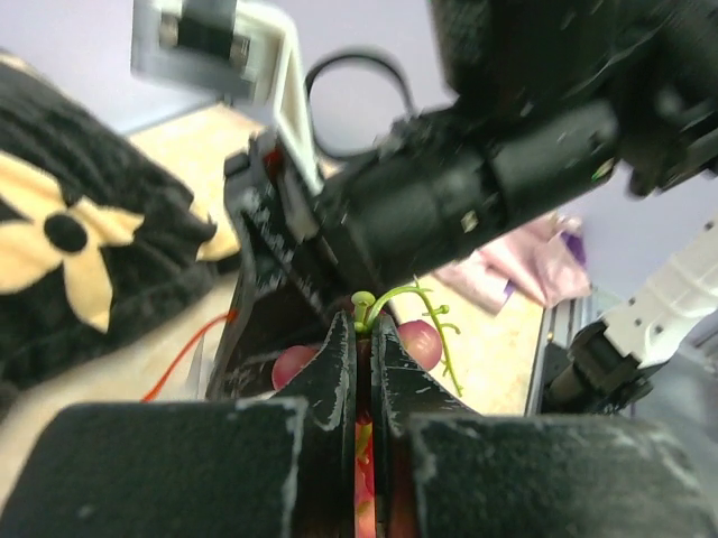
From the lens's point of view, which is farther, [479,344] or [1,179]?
[479,344]

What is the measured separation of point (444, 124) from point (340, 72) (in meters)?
0.694

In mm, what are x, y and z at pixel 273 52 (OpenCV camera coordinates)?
(-27, -63, 126)

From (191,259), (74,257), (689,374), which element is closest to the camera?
(74,257)

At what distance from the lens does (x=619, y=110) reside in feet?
0.533

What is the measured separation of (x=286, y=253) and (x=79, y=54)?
2.038 ft

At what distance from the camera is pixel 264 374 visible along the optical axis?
0.204m

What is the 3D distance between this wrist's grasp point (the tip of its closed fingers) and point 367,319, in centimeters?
1.3

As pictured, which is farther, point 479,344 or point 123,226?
point 479,344

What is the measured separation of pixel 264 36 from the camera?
0.124 meters

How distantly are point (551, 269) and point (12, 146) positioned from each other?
68.6 centimetres

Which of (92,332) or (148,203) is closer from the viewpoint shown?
(92,332)

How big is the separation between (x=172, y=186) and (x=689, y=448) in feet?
2.332

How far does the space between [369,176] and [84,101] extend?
645 millimetres

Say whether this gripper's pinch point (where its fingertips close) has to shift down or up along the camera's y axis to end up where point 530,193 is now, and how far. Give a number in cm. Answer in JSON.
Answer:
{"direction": "up", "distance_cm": 4.7}

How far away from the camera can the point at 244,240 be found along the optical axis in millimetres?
152

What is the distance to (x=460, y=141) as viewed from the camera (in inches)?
6.28

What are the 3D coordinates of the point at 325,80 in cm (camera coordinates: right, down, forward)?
(-7.1, -34.8, 80.1)

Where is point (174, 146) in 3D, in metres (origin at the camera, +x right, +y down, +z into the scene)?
(-0.309, -0.200, 0.707)

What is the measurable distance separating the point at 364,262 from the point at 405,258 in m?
0.020

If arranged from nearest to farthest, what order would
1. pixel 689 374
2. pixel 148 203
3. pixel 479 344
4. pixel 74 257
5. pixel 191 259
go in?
1. pixel 74 257
2. pixel 148 203
3. pixel 191 259
4. pixel 479 344
5. pixel 689 374

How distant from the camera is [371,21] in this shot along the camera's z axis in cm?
71.6

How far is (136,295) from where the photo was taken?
40.8 centimetres

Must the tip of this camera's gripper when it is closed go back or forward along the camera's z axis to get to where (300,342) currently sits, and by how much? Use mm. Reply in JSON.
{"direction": "forward", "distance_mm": 44}

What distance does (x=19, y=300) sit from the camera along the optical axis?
31.5 centimetres

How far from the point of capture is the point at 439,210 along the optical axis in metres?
0.160

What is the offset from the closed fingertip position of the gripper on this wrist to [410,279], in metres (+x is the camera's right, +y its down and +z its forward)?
(0.017, -0.015, 0.027)
